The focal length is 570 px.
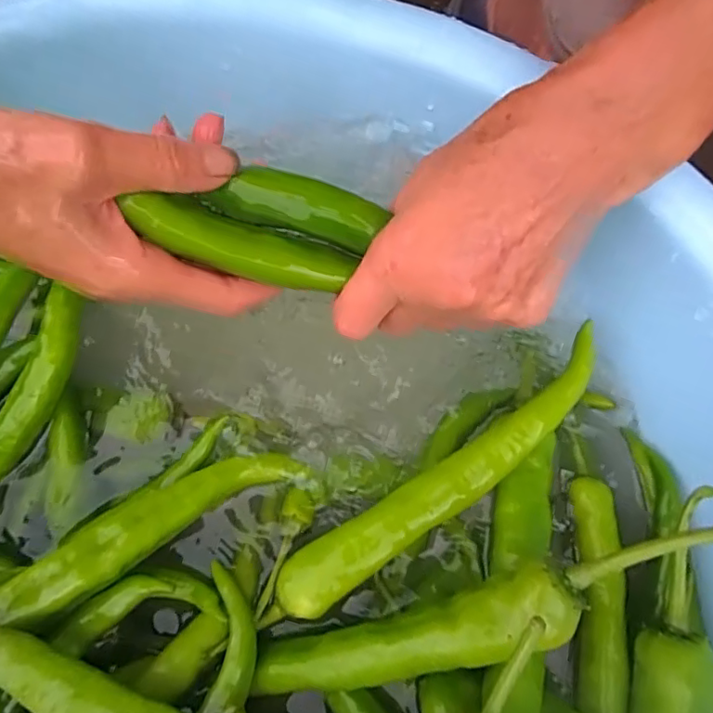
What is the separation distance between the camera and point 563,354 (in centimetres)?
30.5

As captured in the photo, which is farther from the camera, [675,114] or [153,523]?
[153,523]

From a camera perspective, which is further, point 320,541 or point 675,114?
point 320,541

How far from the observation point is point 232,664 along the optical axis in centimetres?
22.8

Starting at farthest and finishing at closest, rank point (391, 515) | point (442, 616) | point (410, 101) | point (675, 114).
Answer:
point (410, 101) > point (391, 515) > point (442, 616) > point (675, 114)

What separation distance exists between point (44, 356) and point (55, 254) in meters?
0.077

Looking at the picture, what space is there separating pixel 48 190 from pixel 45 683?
167 millimetres

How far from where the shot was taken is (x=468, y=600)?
0.224m

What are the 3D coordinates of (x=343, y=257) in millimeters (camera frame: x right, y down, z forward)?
(-6, -42, 243)

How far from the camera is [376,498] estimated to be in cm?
27.0

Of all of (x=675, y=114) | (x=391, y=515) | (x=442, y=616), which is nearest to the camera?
(x=675, y=114)

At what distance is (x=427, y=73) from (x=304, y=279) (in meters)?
0.124

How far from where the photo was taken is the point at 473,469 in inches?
10.14

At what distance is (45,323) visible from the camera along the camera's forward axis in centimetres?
27.1

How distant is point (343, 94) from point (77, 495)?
243mm

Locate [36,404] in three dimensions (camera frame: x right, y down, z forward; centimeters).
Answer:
(-14.8, 2.2, 26.5)

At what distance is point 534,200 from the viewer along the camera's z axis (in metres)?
0.207

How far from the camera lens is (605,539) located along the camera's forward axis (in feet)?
0.871

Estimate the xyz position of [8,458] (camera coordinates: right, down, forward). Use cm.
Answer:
(-16.1, 4.7, 26.5)

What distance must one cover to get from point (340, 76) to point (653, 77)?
0.522ft

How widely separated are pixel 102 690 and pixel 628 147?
0.865ft

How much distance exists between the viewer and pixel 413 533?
0.824 ft
